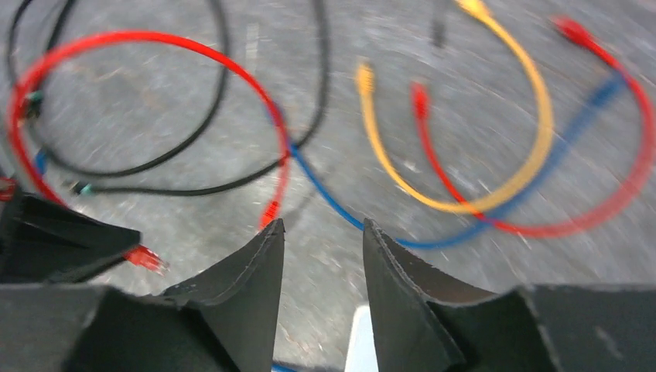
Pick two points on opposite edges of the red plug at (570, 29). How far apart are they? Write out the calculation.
True size ≈ 4.3 cm
Endpoints: (553, 17), (590, 43)
Apparent size = √((590 − 553)² + (43 − 17)²) = 45 px
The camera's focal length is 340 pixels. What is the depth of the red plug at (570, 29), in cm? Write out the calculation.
Distance from the camera = focal length × true size ÷ apparent size = 340 × 4.3 ÷ 45 = 32.5 cm
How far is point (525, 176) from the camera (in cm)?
31.8
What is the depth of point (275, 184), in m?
0.360
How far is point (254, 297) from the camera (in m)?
0.086
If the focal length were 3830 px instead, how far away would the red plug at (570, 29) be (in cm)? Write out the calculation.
Distance from the camera = focal length × true size ÷ apparent size = 3830 × 4.3 ÷ 45 = 366.0 cm
